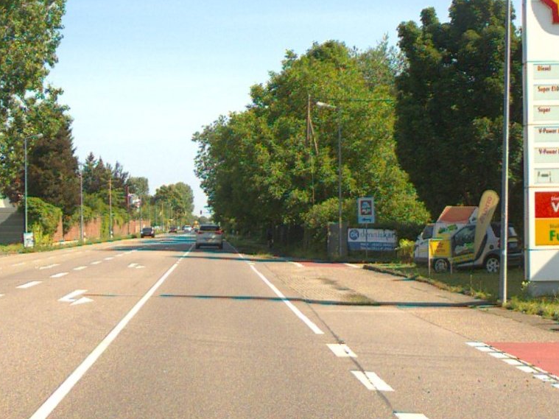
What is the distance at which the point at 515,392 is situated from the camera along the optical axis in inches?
445

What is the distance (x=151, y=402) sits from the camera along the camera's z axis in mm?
10162

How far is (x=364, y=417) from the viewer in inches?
368

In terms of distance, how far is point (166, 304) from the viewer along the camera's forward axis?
74.7ft

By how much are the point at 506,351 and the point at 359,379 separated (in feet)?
12.3

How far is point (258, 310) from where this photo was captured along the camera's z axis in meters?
21.4

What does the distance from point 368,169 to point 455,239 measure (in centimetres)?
3615

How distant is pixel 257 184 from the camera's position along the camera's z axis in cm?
7095

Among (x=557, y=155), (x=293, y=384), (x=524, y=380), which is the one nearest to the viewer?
(x=293, y=384)

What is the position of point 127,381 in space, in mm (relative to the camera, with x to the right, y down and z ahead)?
(-1469, 1585, 11476)

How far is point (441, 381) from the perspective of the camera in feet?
39.2

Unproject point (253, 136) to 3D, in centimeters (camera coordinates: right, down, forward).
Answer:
(-155, -417, 7173)

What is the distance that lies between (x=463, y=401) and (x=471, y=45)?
44.5 metres

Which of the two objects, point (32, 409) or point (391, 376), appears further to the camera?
point (391, 376)

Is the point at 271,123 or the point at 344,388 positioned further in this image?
the point at 271,123

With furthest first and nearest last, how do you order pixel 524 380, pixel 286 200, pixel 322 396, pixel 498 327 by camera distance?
pixel 286 200 → pixel 498 327 → pixel 524 380 → pixel 322 396

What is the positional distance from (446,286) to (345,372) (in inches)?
713

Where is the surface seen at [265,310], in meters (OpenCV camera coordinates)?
(-0.25, 1.74, 21.42)

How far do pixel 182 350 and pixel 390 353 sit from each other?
258cm

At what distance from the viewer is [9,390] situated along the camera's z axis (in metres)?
10.8

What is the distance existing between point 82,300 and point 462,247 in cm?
1579

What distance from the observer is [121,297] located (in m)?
24.9

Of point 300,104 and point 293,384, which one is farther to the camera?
point 300,104
